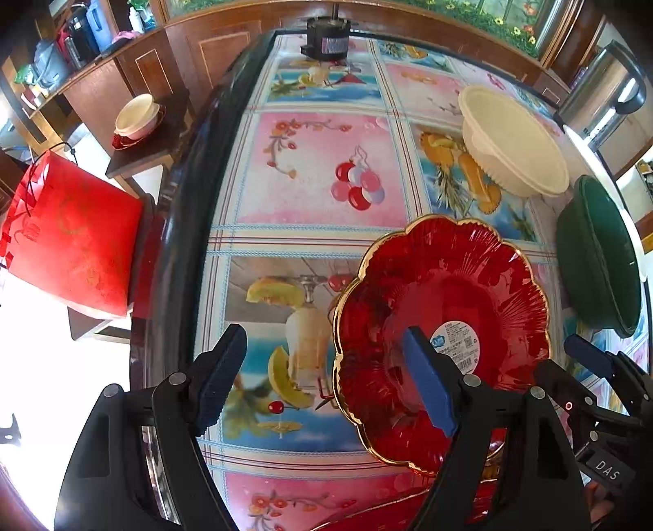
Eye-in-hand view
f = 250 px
How far away from the viewer does pixel <292, 324> sit? A rough figure will do. Use a full sentence.
Answer:
Looking through the camera, pixel <292, 324> is about 6 inches away.
Is the camera closer to pixel <377, 444> than to pixel <147, 400>? Return a boolean.
Answer:
False
How far does the camera sit from pixel <295, 79>? A rough figure will do. Use a full sentence.
Answer:
Pixel <295, 79> is at a depth of 9 inches.
What's the camera depth reading for pixel <340, 239>? A rough figure will do. Use a full sentence.
Answer:
The distance between the lens and pixel <340, 239> is 7 inches.
When you look at this photo, can you tell me which of the two, pixel <440, 154> or pixel <384, 247>, is positioned farther away from the camera that took it? Use a full sentence.
Answer:
Ranking pixel <440, 154> and pixel <384, 247> by depth, the farther comes out as pixel <440, 154>.
how far apart pixel <147, 400> and pixel <384, 247>
A rough figure will do. Use a full sentence.
Answer:
Measured in 3D, the distance from pixel <147, 400> to pixel <384, 247> is 5 inches.
Not the pixel distance, the real one: how far is pixel <292, 324> from pixel <295, 79>? A rough figure will do. Use a full sentence.
Answer:
Pixel <292, 324> and pixel <295, 79> sit about 10 inches from each other.
